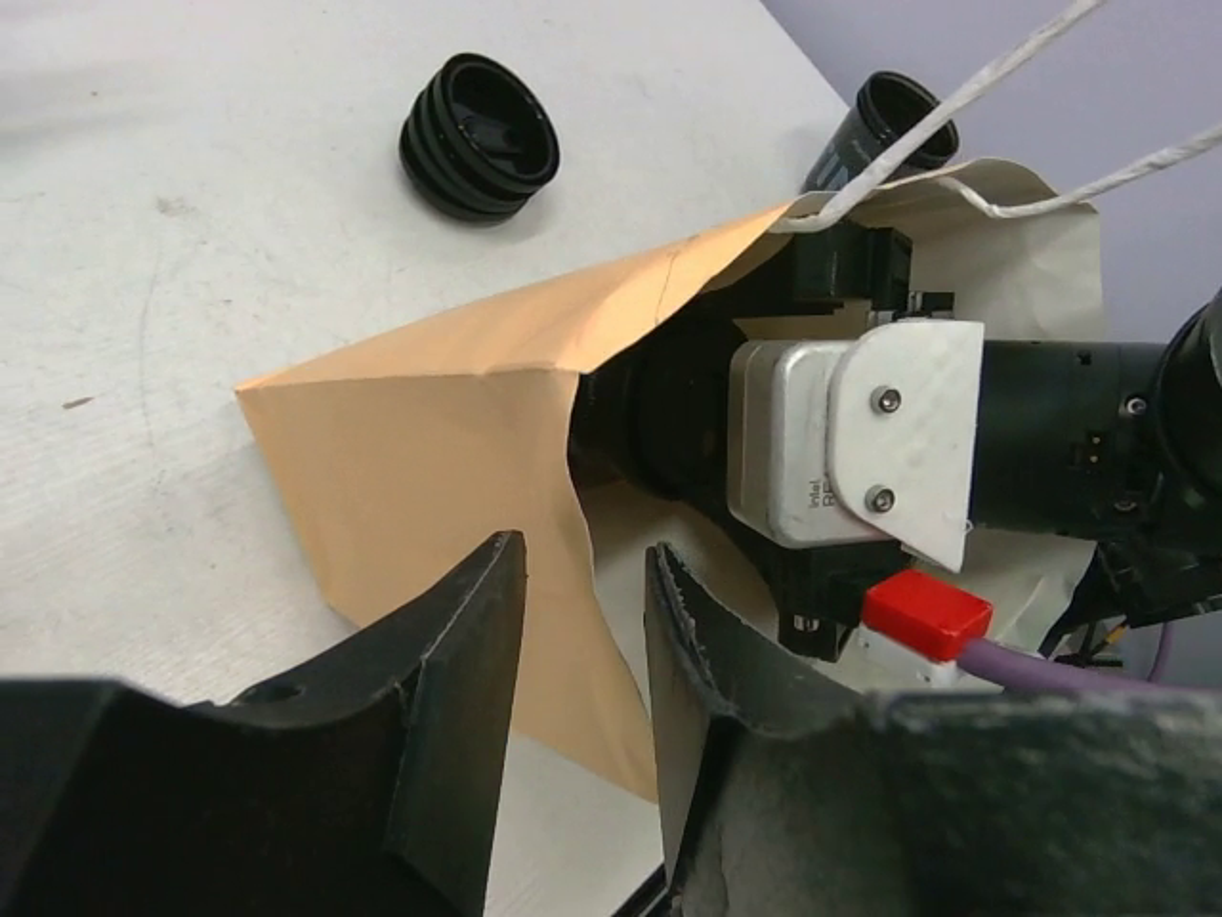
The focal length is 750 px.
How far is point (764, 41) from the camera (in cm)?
73.8
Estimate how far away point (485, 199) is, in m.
0.462
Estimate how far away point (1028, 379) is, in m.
0.205
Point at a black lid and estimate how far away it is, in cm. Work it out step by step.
Location: (478, 142)
Opposite edges: (423, 196), (528, 90)
Apparent size = sqrt((528 - 423)**2 + (196 - 90)**2) = 149 px
True size ~ 9.8 cm
Distance from the camera = focal length * true size / apparent size = 750 * 9.8 / 149 = 49.3 cm
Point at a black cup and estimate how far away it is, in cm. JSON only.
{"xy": [888, 106], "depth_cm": 59.5}
